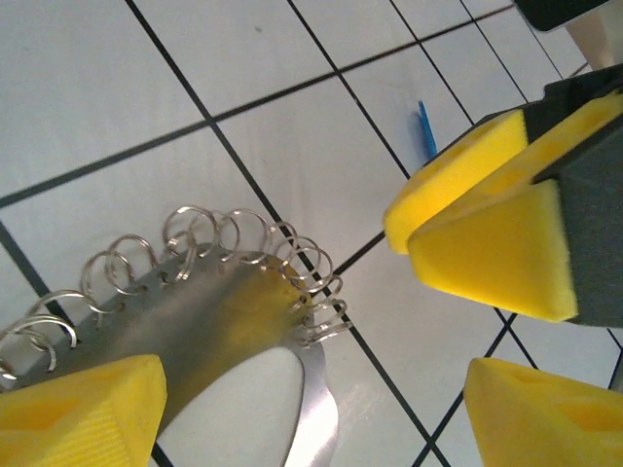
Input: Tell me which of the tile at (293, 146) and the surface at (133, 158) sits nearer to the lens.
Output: The surface at (133, 158)
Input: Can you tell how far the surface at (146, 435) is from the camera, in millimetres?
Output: 86 millimetres
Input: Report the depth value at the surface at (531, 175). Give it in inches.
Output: 3.5 inches
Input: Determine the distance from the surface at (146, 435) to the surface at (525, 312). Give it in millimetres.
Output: 93 millimetres
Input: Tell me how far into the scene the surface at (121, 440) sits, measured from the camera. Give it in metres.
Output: 0.075 metres
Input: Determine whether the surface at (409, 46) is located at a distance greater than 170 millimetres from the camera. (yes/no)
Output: Yes
